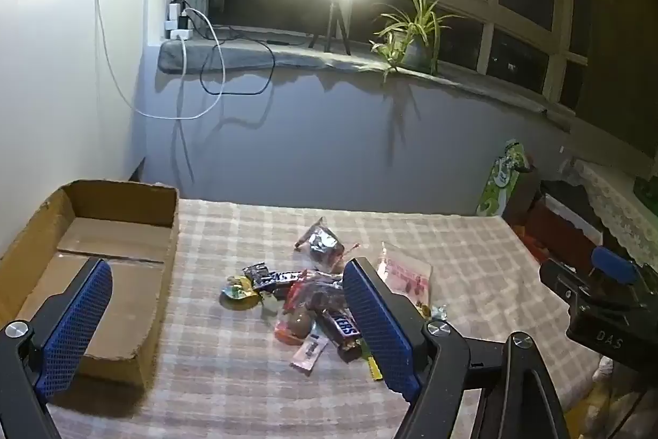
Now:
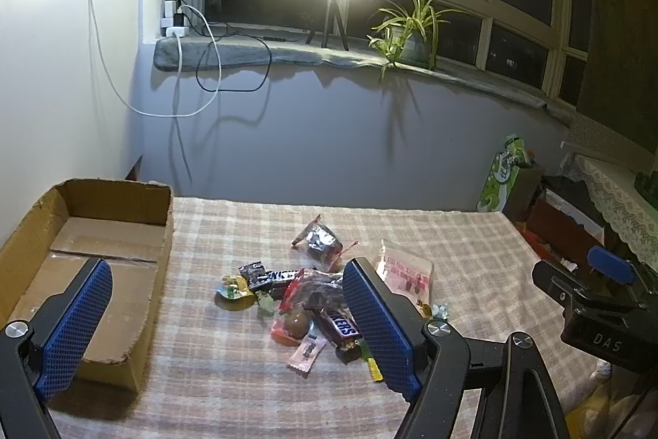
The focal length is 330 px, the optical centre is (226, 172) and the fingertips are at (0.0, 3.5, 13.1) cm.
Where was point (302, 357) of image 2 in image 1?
[304, 356]
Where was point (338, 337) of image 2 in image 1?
[339, 337]
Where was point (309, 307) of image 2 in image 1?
[312, 307]
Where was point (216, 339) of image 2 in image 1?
[221, 338]
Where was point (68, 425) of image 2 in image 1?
[75, 422]
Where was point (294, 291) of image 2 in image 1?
[297, 291]
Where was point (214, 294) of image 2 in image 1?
[218, 294]
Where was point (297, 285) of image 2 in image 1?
[300, 286]
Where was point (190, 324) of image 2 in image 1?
[195, 323]
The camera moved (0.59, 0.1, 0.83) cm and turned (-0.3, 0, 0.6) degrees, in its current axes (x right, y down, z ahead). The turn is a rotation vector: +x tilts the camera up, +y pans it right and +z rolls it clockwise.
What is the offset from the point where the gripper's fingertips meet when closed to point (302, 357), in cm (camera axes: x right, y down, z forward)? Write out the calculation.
In image 1: (304, 356)
Lens distortion: too large to triangulate
Depth by eye ≈ 26.5 cm
Right of the camera ≈ 7.0 cm
Down from the camera ≈ 17.3 cm
Offset = (right, down, depth) - fingertips = (7.0, 17.3, 26.5) - (0.0, 3.5, 13.1) = (7.0, 13.8, 13.4) cm
Would closing now pinch that exact spot? no
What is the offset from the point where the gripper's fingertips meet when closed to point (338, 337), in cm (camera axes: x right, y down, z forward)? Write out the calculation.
In image 1: (339, 337)
Lens distortion: too large to triangulate
Depth by eye ≈ 27.8 cm
Right of the camera ≈ 10.8 cm
Down from the camera ≈ 16.1 cm
Offset = (right, down, depth) - fingertips = (10.8, 16.1, 27.8) - (0.0, 3.5, 13.1) = (10.8, 12.6, 14.7) cm
Would closing now pinch that exact spot? no
